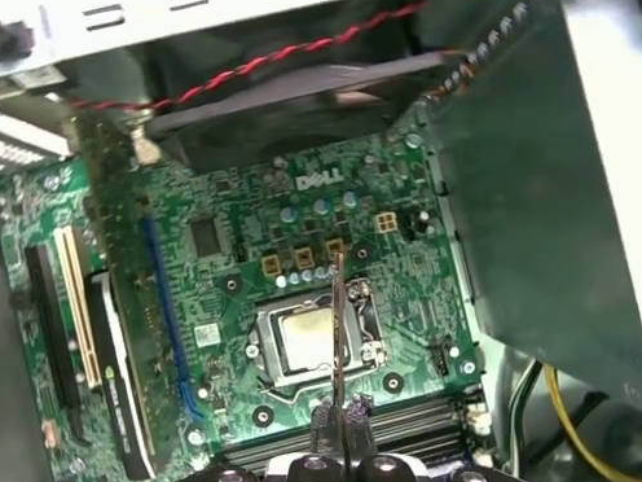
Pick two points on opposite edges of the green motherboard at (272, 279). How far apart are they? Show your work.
True size ≈ 24.4 cm
Opposite edges: (23, 331), (450, 242)
Apparent size = √((450 − 23)² + (331 − 242)²) = 436 px
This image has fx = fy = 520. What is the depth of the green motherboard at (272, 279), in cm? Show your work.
Distance from the camera = focal length × true size ÷ apparent size = 520 × 24.4 ÷ 436 = 29.1 cm
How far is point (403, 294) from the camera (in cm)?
29.1
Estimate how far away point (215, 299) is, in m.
0.29
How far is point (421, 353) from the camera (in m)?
0.29
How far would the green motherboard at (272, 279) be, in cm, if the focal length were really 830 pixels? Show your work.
Distance from the camera = focal length × true size ÷ apparent size = 830 × 24.4 ÷ 436 = 46.4 cm
